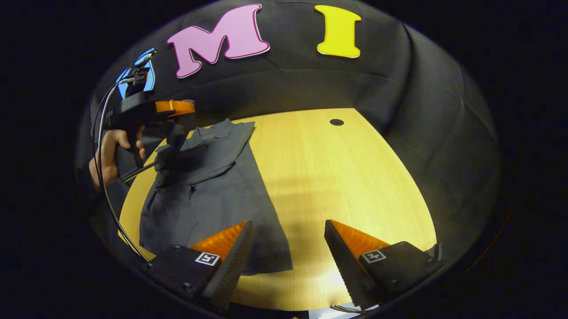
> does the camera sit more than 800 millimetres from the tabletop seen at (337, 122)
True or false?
false
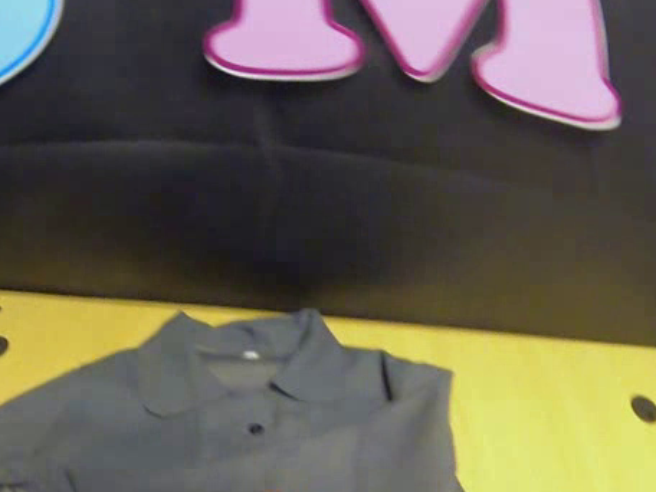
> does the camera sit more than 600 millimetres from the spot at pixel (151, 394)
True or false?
false
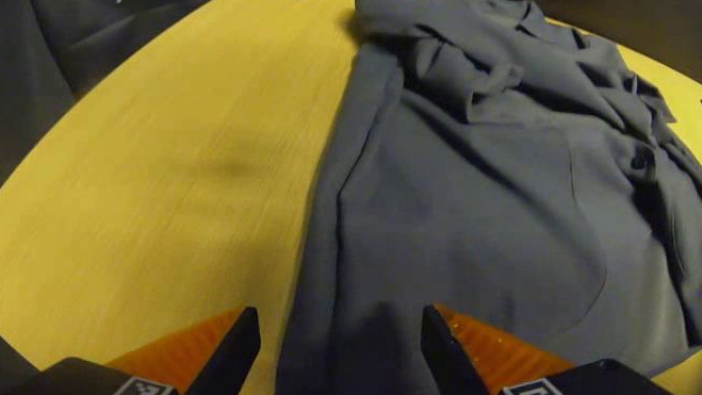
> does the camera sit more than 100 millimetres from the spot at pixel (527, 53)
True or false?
true
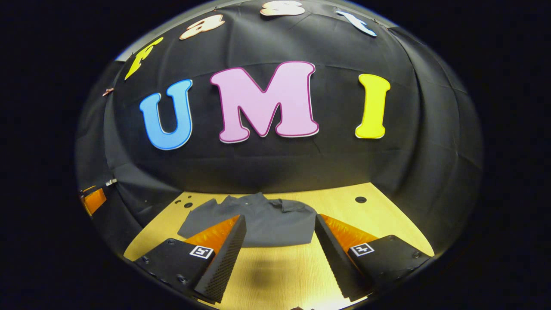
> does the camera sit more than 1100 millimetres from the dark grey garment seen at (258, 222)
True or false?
false
